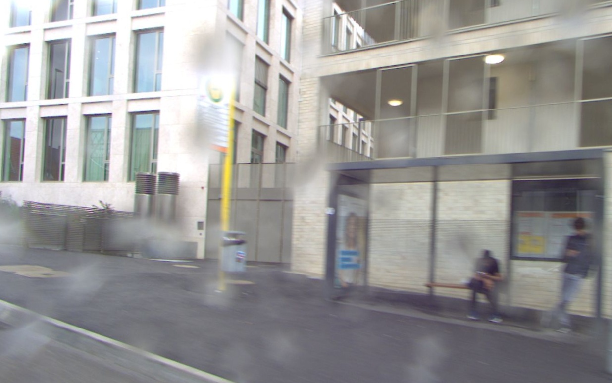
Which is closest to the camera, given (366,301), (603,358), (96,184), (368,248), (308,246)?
(603,358)

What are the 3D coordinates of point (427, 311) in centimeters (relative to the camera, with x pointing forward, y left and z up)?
(862, -221, -210)

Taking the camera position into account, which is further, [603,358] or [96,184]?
[96,184]

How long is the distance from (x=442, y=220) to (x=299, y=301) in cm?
463

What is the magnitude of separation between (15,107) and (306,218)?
20.6 m

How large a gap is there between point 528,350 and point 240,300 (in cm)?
454

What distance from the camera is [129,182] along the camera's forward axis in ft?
78.8

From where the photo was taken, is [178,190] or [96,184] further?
[96,184]

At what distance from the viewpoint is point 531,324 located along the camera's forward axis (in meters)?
7.83

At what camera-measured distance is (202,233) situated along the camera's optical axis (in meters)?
21.7

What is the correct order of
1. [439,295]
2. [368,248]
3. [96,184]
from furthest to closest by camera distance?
[96,184]
[439,295]
[368,248]

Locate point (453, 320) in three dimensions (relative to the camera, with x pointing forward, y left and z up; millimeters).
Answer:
(7957, -2508, -2092)

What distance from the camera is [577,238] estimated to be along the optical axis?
24.1 feet

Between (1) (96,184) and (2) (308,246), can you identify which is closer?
(2) (308,246)

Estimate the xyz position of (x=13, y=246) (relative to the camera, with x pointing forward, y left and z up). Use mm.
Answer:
(13604, 7773, -1460)

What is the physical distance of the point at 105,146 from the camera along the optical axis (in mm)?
24688

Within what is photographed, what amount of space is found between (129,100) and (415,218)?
56.1ft

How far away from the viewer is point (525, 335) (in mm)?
6890

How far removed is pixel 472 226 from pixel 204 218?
14.7 meters

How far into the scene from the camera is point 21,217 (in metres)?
14.1

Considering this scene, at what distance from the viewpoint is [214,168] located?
2212 centimetres

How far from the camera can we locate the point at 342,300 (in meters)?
9.27

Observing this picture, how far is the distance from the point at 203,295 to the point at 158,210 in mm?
14053
